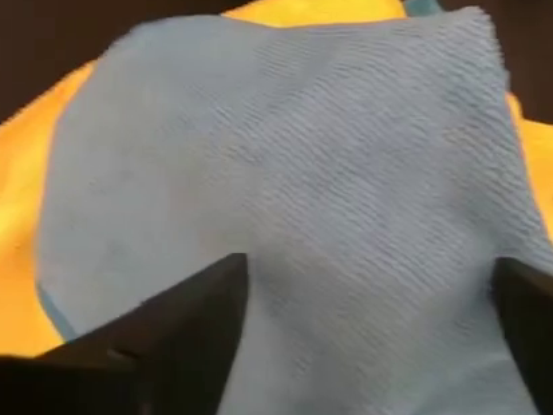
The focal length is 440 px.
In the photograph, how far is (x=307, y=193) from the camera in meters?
0.11

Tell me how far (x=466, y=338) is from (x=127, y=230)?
0.330 feet

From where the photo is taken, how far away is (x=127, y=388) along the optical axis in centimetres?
5.7

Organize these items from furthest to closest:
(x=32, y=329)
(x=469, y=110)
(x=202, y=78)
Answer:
(x=32, y=329) > (x=202, y=78) > (x=469, y=110)

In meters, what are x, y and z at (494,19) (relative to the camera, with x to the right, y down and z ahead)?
(0.107, -0.093, 0.198)

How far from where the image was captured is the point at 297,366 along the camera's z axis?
115 millimetres

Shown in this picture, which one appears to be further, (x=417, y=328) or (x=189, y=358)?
(x=417, y=328)

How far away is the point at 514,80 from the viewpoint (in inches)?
7.65

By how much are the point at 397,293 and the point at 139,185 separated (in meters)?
0.08

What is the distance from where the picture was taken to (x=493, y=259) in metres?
0.10

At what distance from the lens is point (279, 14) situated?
7.71 inches

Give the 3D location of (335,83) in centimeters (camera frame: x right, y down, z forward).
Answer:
(1.5, -3.2, 11.0)

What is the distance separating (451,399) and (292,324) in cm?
4.6

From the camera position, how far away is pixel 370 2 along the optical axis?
0.631 feet

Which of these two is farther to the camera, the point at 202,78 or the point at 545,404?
the point at 202,78

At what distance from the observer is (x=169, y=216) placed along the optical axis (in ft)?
0.43

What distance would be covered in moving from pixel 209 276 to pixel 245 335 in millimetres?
37

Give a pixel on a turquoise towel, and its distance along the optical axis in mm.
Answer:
(307, 166), 110 mm
